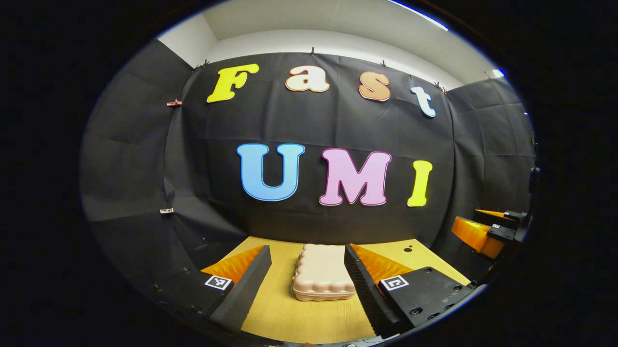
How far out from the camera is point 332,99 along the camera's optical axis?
28.95 inches

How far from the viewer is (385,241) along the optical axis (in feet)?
2.65

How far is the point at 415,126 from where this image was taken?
0.72 m

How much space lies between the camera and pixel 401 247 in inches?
28.93

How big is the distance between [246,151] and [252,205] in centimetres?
32.9

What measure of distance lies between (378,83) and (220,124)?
99.2 centimetres

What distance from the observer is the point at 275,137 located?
73.0 cm

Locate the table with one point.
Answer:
(299,318)

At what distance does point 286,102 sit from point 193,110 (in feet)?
1.96

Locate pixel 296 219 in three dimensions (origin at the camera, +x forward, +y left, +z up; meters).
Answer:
(0.799, 0.065, -0.264)

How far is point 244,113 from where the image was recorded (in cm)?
70.7

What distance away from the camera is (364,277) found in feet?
0.26

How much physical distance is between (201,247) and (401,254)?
1.20 metres

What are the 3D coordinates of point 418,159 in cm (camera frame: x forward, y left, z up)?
(72.5, -64.0, 11.2)

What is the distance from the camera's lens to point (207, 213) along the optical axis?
768 mm
